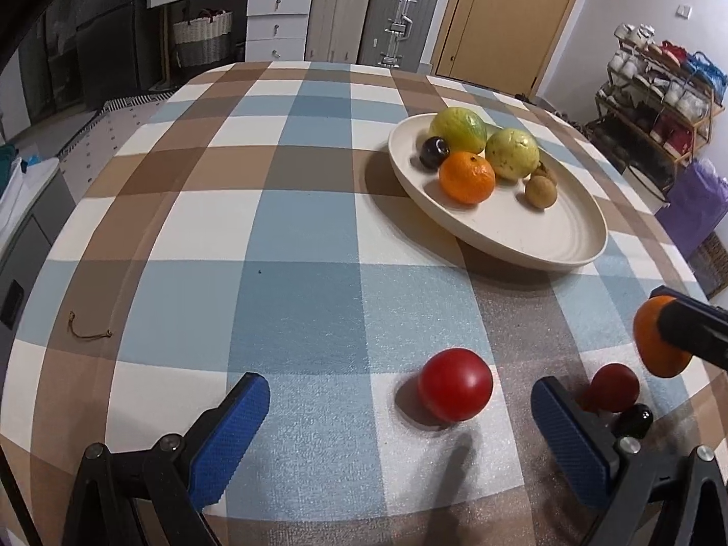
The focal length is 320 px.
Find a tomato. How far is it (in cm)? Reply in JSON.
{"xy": [455, 392], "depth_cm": 12.1}
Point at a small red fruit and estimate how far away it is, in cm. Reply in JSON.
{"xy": [615, 385], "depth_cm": 14.0}
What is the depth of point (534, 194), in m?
0.246
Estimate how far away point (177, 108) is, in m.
0.269
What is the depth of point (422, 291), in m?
0.180
